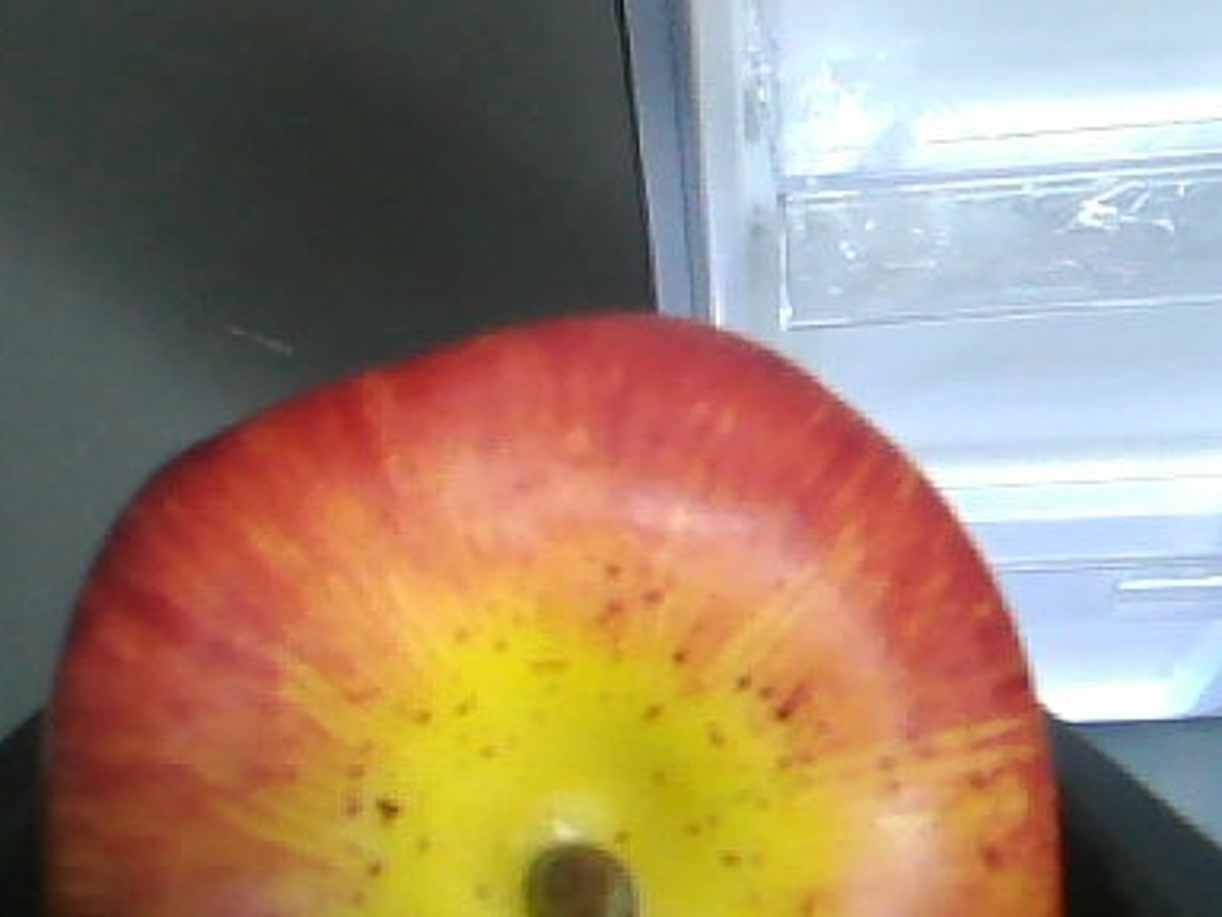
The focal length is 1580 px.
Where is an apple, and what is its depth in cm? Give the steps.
Location: (552, 810)
Endpoints: (46, 768), (1048, 768)
Size in pixels = 1048 - 46 = 1002 px
True size ≈ 5.8 cm
Distance from the camera = focal length × true size / size in pixels = 1580 × 5.8 / 1002 = 9.1 cm
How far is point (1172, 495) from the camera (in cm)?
77.9
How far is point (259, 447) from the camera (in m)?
0.10
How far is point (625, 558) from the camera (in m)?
0.09
